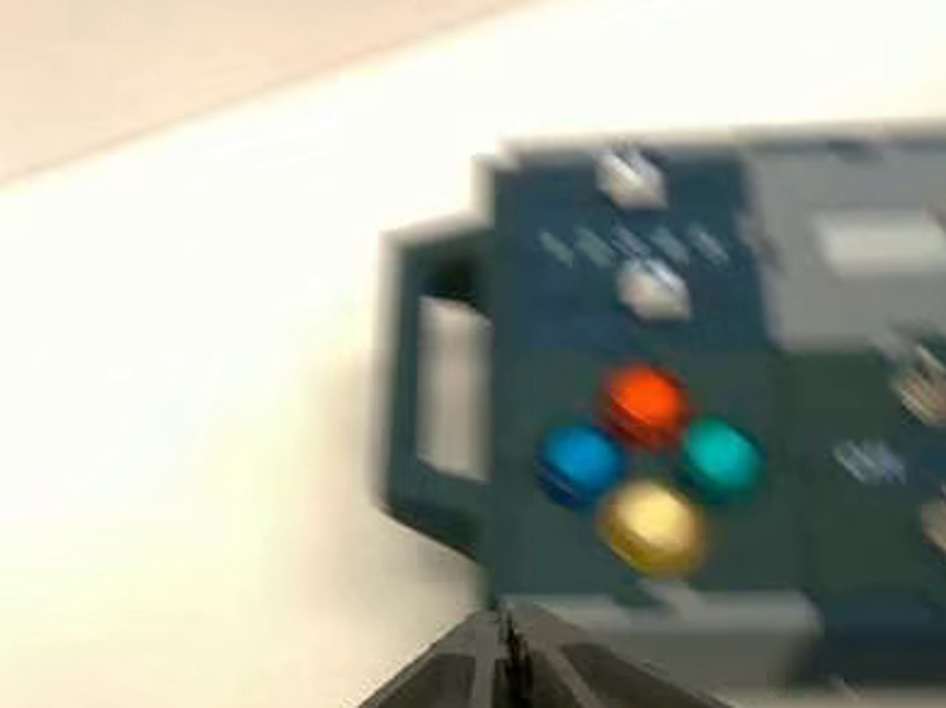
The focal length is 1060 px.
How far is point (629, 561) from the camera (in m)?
0.352
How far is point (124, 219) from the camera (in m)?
0.562
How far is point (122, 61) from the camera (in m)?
0.548
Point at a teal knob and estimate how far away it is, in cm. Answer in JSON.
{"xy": [719, 454], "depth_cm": 35.9}
